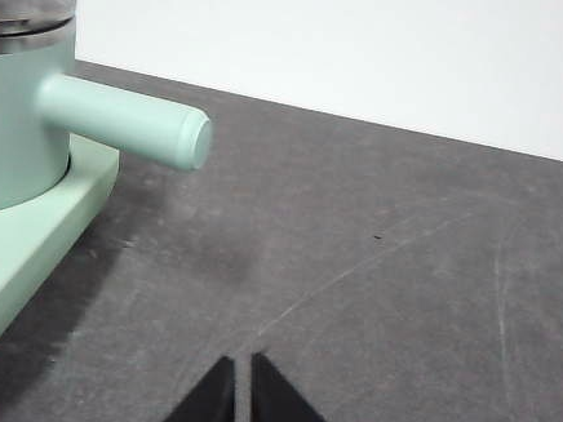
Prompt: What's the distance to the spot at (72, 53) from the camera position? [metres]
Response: approx. 0.305 m

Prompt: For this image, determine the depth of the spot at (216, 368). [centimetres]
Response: approx. 11.0 cm

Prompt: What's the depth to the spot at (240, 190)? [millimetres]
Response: approx. 492 mm

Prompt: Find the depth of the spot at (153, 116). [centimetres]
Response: approx. 27.3 cm

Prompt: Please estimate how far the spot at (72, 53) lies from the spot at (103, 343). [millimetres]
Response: approx. 154 mm

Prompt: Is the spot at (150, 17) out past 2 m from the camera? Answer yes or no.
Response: no

